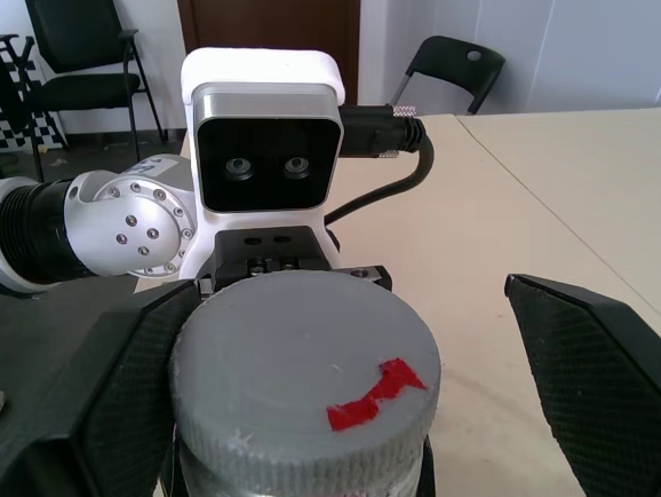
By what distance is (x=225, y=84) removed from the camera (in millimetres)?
119

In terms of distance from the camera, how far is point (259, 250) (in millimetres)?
144

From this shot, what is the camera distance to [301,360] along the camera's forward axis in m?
0.074

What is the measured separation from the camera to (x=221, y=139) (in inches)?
4.83

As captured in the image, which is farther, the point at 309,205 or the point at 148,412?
the point at 309,205

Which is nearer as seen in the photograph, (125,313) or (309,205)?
(125,313)

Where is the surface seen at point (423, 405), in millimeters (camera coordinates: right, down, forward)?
(14, 24, 69)

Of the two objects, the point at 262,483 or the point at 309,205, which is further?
the point at 309,205

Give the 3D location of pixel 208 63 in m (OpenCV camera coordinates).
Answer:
(-0.033, -0.050, 0.121)

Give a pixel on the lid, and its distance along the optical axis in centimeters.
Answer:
(302,381), 7.1 centimeters

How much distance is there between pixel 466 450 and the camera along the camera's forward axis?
249 millimetres

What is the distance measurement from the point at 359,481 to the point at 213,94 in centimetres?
9.8

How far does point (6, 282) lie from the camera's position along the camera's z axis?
0.758 feet

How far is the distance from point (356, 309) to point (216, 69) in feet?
0.256

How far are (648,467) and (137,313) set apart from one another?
77 mm

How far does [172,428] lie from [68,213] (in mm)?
183

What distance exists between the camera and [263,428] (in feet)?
0.211

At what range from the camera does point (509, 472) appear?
0.239 m
